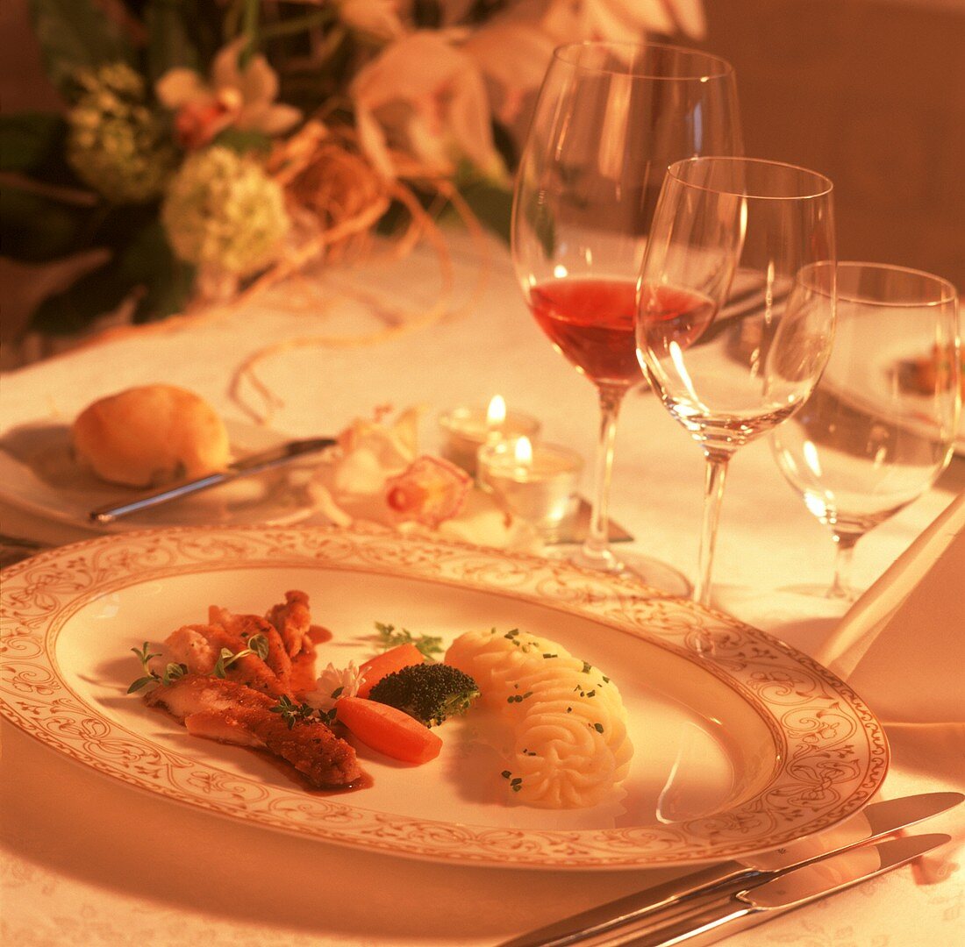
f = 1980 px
[request] Would the mashed potato swirl make it through a 3.9cm-wide passage?
[reply] no
[request] What's the end-to-end length of the bread roll? Reply in plain English.
[reply] End to end, the bread roll spans about 7.2cm.
[request] Tell me the distance between the mashed potato swirl near (549,717) and the silver knife near (213,479). Reply in plain English.
[reply] The direct distance between the mashed potato swirl near (549,717) and the silver knife near (213,479) works out to 27.2cm.
[request] So how far is the bread roll near (151,437) from the sliced meat near (257,726)? Reply in plain English.
[reply] The bread roll near (151,437) and the sliced meat near (257,726) sit about 25.9cm from each other.
